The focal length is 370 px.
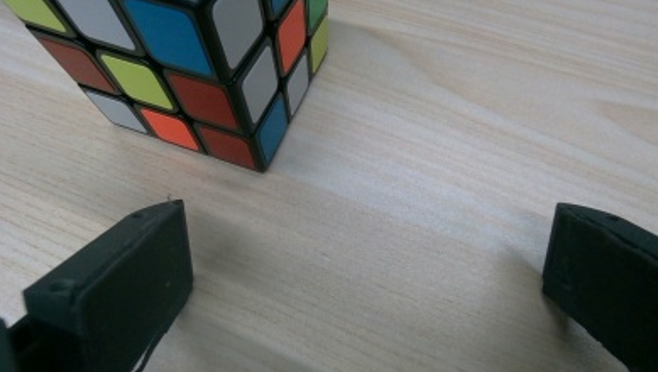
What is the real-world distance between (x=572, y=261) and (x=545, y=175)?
1.70 inches

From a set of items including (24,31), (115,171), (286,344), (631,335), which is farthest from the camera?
(24,31)

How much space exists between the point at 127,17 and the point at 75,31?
0.068ft

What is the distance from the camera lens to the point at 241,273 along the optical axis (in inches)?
3.83

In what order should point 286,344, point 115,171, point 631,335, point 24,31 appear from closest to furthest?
point 631,335 → point 286,344 → point 115,171 → point 24,31

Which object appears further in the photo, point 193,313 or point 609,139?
point 609,139

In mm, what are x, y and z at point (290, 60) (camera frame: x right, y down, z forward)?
(-11, -35, 101)

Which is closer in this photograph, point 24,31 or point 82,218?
point 82,218

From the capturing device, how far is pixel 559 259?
78 millimetres

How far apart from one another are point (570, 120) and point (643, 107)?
27 mm

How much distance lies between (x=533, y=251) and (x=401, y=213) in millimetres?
37

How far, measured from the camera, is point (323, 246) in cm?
10.0

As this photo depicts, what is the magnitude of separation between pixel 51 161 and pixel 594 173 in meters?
0.167

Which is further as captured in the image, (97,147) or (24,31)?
(24,31)

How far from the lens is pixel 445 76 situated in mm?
129

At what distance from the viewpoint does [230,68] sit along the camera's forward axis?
7.6 cm

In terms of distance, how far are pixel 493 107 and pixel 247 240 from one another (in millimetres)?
90

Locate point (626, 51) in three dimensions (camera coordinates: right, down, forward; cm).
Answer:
(11.0, -5.0, 13.4)

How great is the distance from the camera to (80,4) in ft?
0.239

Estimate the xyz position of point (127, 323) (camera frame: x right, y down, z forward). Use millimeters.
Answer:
(-33, 23, 61)

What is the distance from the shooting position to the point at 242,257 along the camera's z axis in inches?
3.91

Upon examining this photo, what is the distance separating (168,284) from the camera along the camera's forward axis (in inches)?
2.88

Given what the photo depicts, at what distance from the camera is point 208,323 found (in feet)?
0.300
